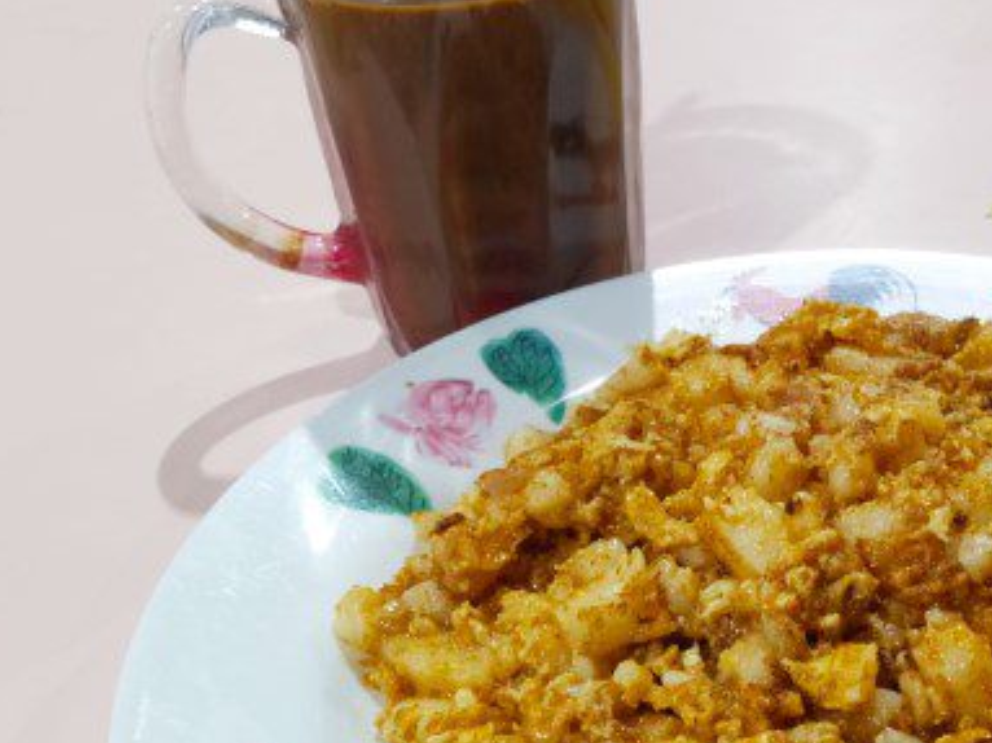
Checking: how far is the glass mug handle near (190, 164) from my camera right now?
Its depth is about 0.428 meters.

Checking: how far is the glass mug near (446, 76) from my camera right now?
Its depth is about 0.403 meters.

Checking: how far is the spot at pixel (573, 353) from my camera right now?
Its depth is about 0.413 meters.

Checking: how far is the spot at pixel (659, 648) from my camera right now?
Its depth is about 0.351 meters.

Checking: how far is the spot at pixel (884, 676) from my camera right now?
Its depth is about 0.342 meters.

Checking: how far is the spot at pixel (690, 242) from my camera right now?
Its depth is about 0.502 meters.

